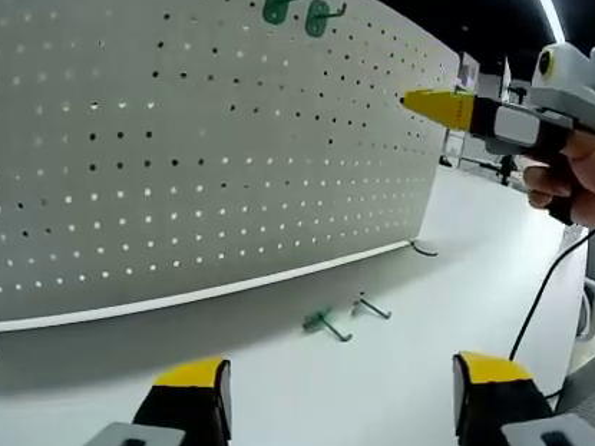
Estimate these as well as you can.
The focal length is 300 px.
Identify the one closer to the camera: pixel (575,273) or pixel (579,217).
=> Pixel (579,217)
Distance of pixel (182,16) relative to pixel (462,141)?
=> Approximately 462.9 centimetres
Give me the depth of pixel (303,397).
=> Approximately 22.4 centimetres
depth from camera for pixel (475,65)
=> Approximately 376.6 centimetres
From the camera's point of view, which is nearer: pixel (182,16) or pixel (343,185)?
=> Pixel (182,16)
